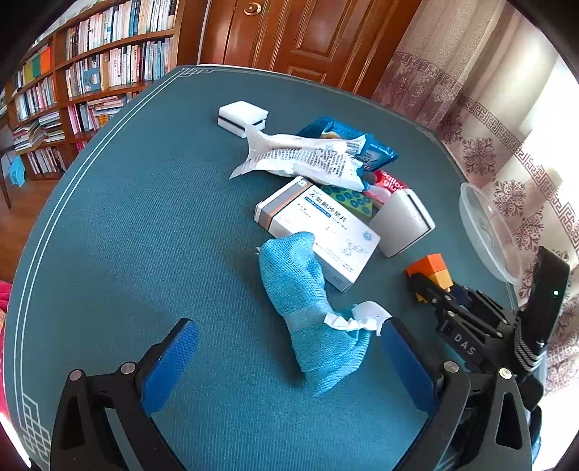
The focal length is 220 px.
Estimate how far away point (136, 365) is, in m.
0.062
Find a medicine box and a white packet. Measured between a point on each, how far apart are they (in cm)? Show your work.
Medicine box: at (344, 244), depth ≈ 18.5 cm
White packet: at (330, 166), depth ≈ 18.9 cm
Offset across the image ≈ 7.2 cm
Depth offset = 18.9 − 18.5 = 0.4 cm
Straight-line distance = √(offset across the image² + depth offset²) = √(7.2² + 0.4²) = 7.2 cm
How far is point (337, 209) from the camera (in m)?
0.202
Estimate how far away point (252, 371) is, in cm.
13.7
